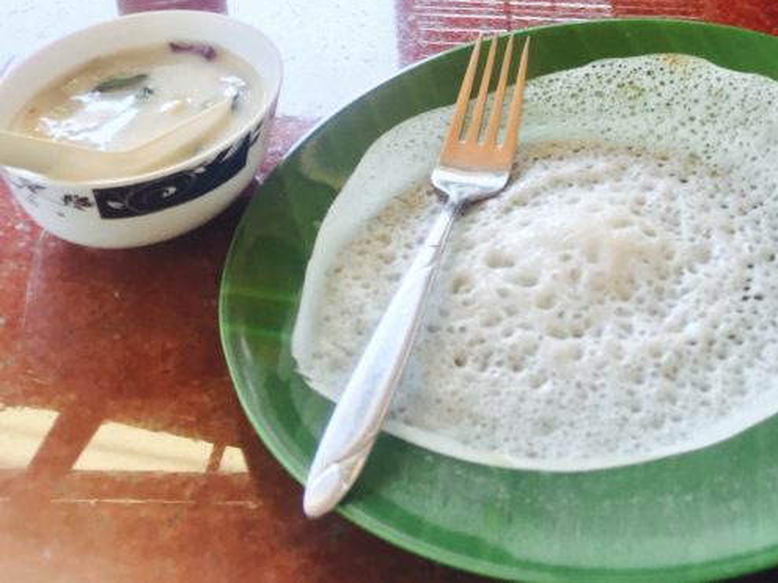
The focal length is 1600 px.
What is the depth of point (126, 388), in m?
0.517
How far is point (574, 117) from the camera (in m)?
0.590
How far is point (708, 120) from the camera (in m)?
0.582
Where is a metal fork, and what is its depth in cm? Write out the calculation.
Pixel: (407, 302)
Edges: (313, 514), (525, 43)
Size in the image = √((525 − 313)² + (514 − 43)²) = 517 px
True size ≈ 15.8 cm
Distance from the camera = focal length × true size / size in the image = 1600 × 15.8 / 517 = 48.9 cm
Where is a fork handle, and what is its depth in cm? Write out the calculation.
Pixel: (376, 377)
Edges: (313, 516), (455, 201)
Size in the image = √((455 − 313)² + (516 − 201)²) = 346 px
True size ≈ 10.2 cm
Distance from the camera = focal length × true size / size in the image = 1600 × 10.2 / 346 = 47.2 cm
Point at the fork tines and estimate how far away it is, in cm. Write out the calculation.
Pixel: (494, 121)
Edges: (461, 164), (511, 36)
Size in the image = √((511 − 461)² + (164 − 36)²) = 137 px
True size ≈ 4.9 cm
Distance from the camera = focal length × true size / size in the image = 1600 × 4.9 / 137 = 57.2 cm
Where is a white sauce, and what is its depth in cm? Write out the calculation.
Pixel: (140, 96)
Edges: (18, 121), (256, 77)
Size in the image = √((256 − 18)² + (121 − 77)²) = 242 px
True size ≈ 8.7 cm
Distance from the camera = focal length × true size / size in the image = 1600 × 8.7 / 242 = 57.5 cm
